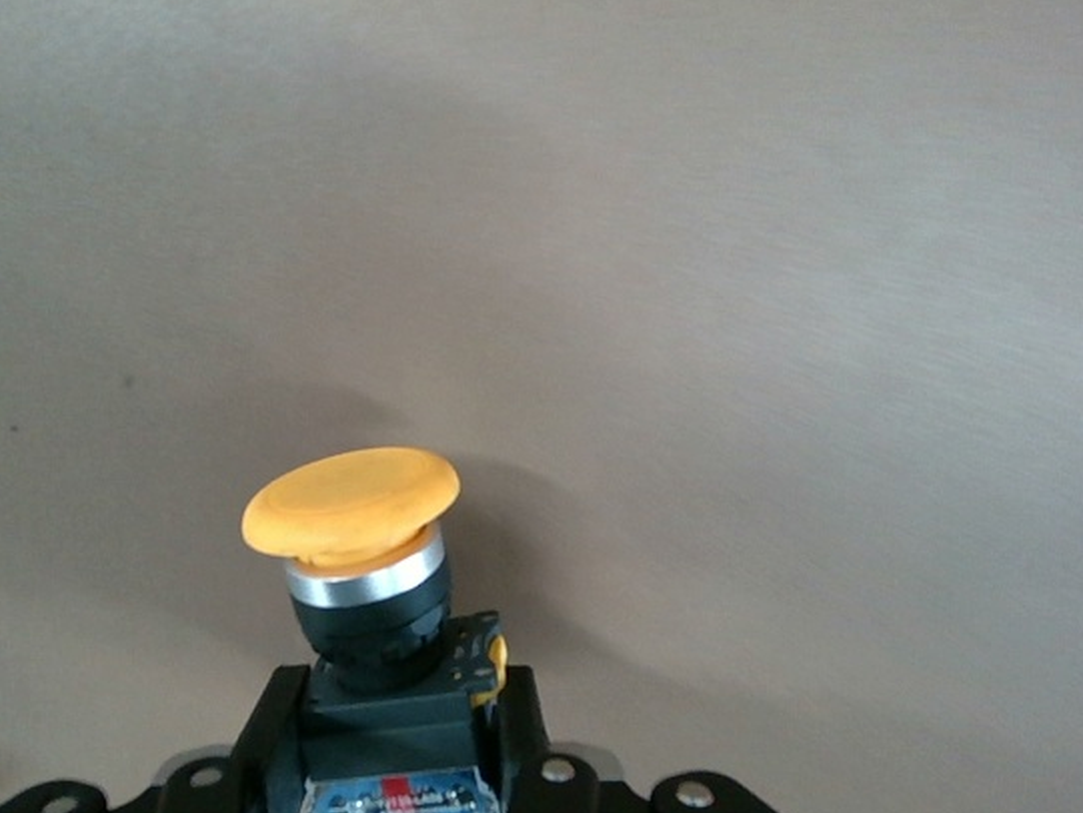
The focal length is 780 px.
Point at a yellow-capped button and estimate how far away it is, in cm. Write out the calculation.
Position in the image: (347, 513)
Opposite edges: (253, 546), (457, 478)
Size in the image = √((457 − 253)² + (546 − 478)²) = 215 px
Physical size ≈ 3.7 cm
Distance from the camera = focal length × physical size / size in the image = 780 × 3.7 / 215 = 13.4 cm
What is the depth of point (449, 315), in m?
0.163
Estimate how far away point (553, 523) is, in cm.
17.3
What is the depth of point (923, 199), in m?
0.147
